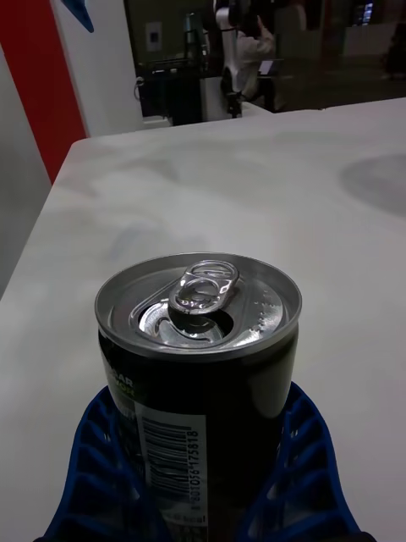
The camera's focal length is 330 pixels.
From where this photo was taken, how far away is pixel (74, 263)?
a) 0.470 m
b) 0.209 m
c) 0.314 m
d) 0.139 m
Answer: c
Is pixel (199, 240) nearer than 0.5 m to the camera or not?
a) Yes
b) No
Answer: a
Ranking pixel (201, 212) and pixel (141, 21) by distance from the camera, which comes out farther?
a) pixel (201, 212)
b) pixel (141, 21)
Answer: b
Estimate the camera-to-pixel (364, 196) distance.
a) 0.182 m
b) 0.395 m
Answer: b
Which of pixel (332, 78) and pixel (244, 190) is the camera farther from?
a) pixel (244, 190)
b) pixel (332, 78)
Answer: b
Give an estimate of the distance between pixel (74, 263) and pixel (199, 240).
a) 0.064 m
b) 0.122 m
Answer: b
